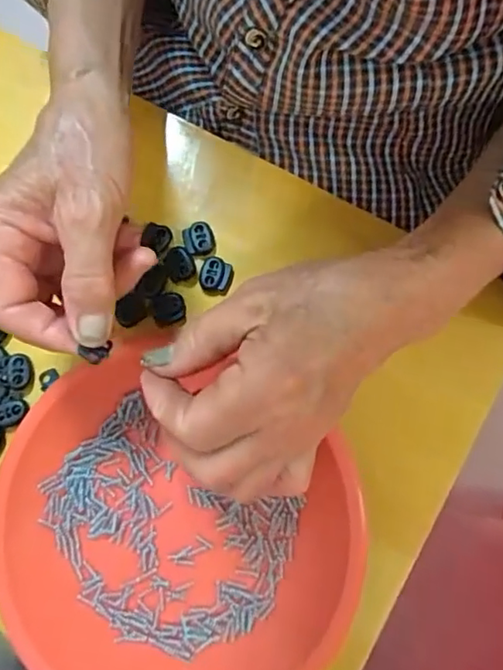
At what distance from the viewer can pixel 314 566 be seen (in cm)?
31.1

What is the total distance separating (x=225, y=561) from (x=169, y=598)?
36mm

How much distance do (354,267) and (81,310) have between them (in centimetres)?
12.3

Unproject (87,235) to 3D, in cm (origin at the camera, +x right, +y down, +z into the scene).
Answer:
(-7.3, -4.5, 23.9)

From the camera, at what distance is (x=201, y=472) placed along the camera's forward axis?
0.258 m

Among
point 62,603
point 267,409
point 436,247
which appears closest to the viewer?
point 267,409

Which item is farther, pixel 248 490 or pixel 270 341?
pixel 248 490

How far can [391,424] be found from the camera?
348mm

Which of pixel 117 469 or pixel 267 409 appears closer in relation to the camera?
pixel 267 409

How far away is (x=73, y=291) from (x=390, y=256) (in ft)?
0.468

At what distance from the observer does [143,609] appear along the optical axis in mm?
317

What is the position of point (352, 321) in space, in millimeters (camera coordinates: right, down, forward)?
(42, -6, 238)

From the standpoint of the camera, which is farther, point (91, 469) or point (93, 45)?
point (91, 469)

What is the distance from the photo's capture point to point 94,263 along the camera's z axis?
0.242 metres

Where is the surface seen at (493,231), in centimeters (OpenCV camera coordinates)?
(11.2, -5.0, 26.4)

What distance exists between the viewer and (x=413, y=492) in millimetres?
334

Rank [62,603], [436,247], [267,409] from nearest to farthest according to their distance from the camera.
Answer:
[267,409]
[436,247]
[62,603]

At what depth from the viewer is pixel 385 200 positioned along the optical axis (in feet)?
1.202

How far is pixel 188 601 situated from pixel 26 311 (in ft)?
0.601

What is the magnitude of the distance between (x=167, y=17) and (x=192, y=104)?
0.067m

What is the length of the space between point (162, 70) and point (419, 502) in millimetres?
321

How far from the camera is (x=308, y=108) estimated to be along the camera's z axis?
0.310 meters

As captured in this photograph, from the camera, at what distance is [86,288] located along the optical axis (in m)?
0.243
